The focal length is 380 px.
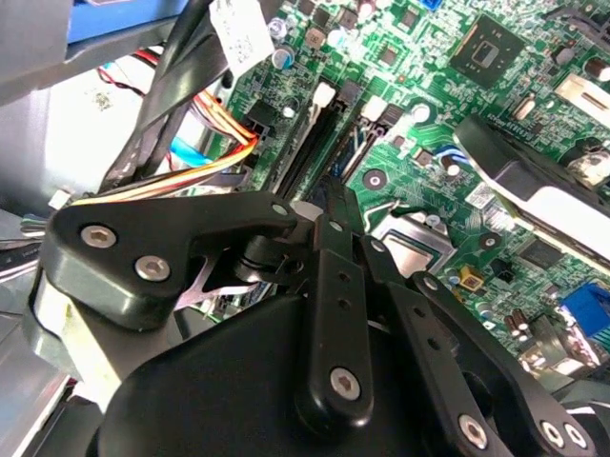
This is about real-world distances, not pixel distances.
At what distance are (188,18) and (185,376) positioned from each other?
8.8cm

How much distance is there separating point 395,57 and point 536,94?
0.06m

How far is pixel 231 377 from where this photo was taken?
0.07 metres

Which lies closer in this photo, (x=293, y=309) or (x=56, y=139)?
(x=293, y=309)

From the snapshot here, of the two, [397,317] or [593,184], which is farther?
[593,184]

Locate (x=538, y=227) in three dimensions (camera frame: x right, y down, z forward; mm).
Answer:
(73, 1, 117)

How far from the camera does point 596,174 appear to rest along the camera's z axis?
0.17 meters

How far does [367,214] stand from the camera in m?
0.20

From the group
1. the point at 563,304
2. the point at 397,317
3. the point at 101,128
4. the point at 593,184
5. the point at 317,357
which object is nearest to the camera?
the point at 317,357

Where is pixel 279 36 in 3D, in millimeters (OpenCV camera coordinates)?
(-10, -78, 156)

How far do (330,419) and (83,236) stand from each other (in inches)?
2.26

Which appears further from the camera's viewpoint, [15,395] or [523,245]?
[523,245]

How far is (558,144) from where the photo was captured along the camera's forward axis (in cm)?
17.3

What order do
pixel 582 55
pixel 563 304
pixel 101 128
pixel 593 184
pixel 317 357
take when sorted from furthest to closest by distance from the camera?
pixel 563 304, pixel 101 128, pixel 593 184, pixel 582 55, pixel 317 357

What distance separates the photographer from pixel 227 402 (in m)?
0.06

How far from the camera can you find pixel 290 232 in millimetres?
122

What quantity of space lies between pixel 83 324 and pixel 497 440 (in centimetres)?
7.9

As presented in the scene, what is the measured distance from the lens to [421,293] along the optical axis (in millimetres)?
116

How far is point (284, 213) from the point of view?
0.12 m

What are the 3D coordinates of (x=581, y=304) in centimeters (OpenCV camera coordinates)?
(16.1, 4.6, 21.6)

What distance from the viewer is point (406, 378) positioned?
3.21 inches

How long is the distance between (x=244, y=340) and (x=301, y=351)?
1.1 cm

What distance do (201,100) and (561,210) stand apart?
12.3 cm
